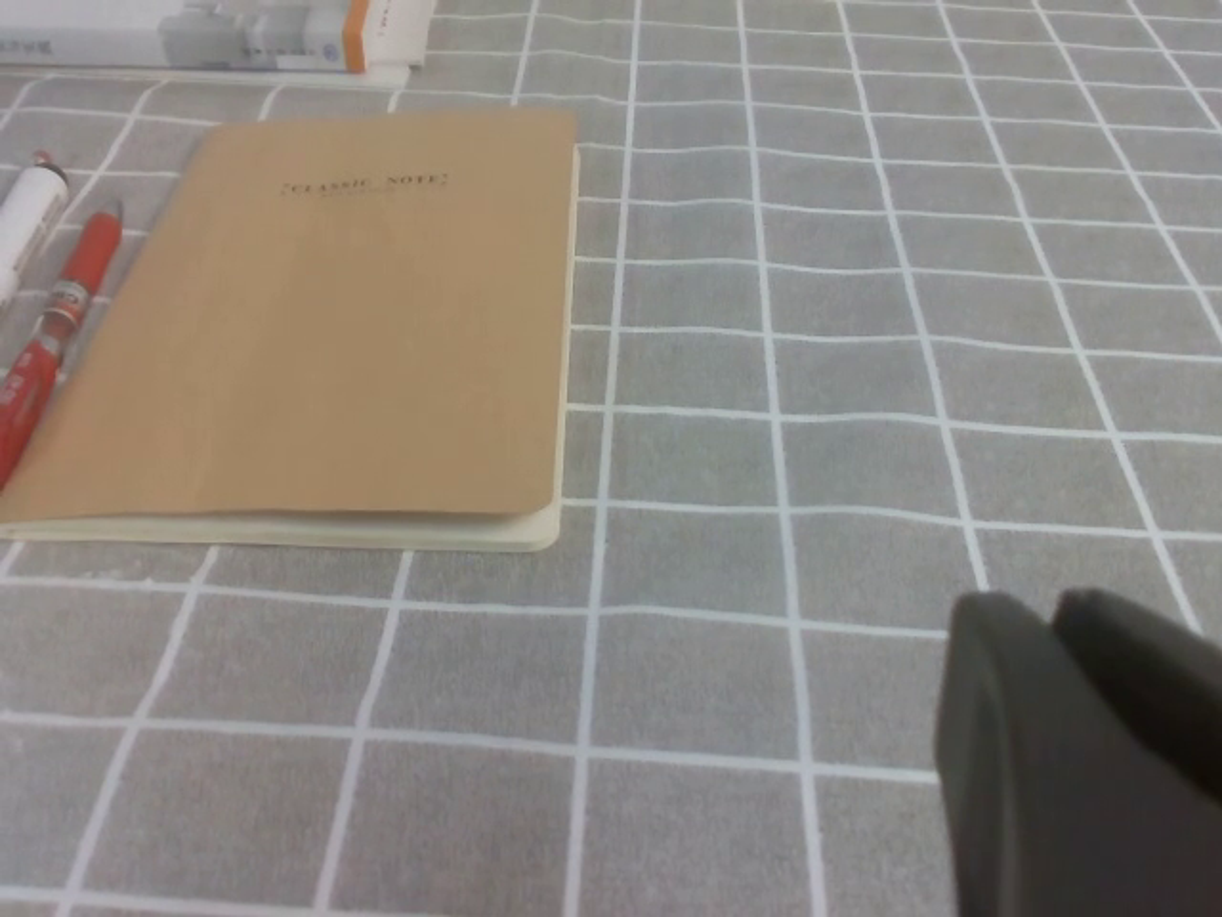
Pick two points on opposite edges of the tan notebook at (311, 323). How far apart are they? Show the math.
True size ≈ 13.6 cm
Endpoints: (106, 319), (566, 330)
Apparent size = √((566 − 106)² + (330 − 319)²) = 460 px
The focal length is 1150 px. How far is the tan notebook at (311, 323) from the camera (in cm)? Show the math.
Distance = focal length × true size ÷ apparent size = 1150 × 13.6 ÷ 460 = 34.0 cm
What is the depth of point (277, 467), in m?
0.29
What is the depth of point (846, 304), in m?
0.37
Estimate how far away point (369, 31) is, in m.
0.47
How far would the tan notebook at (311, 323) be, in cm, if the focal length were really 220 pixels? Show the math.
Distance = focal length × true size ÷ apparent size = 220 × 13.6 ÷ 460 = 6.5 cm
